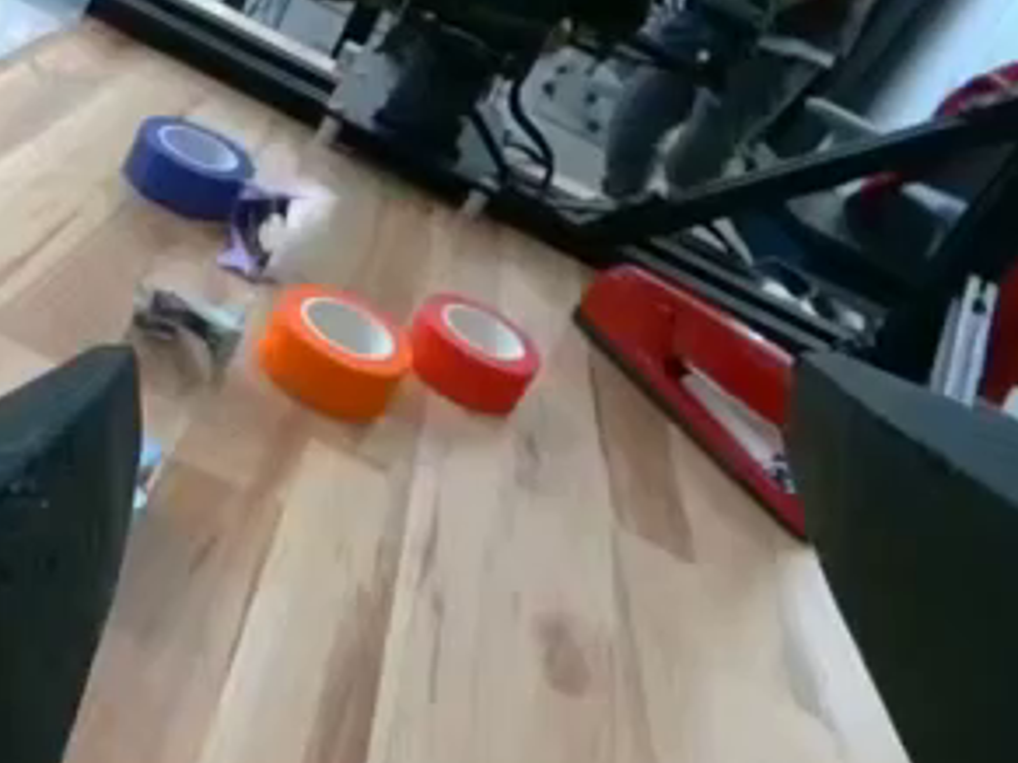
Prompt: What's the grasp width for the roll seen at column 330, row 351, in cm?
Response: 5.9 cm

